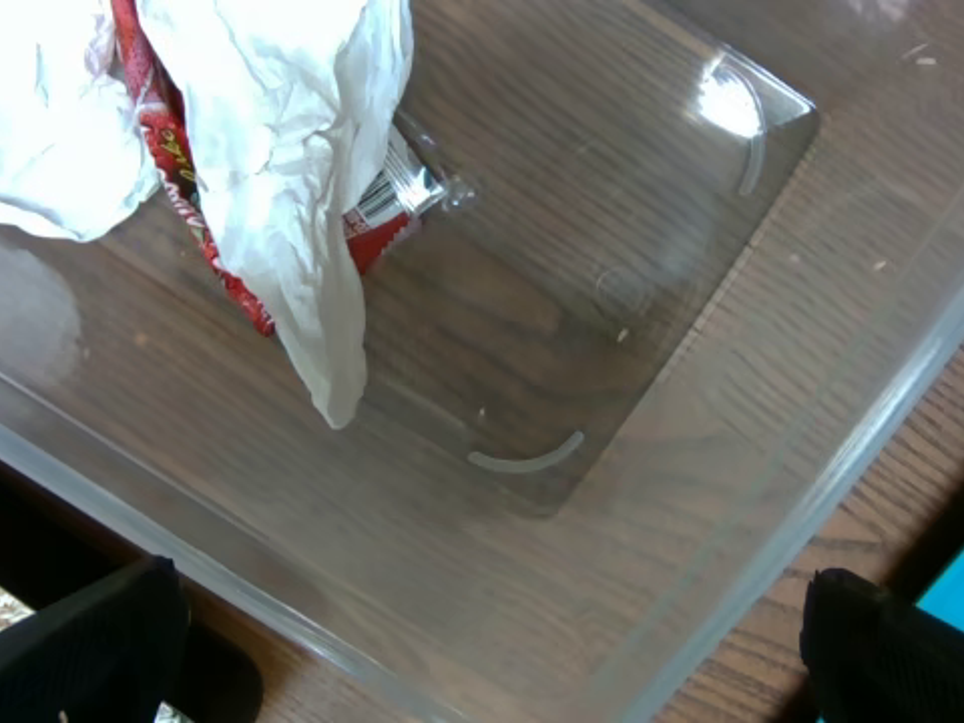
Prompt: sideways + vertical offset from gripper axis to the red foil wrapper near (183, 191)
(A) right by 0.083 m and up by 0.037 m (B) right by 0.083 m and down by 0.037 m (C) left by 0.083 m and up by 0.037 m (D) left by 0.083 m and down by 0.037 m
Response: C

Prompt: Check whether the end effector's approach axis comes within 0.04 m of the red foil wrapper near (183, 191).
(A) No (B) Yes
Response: A

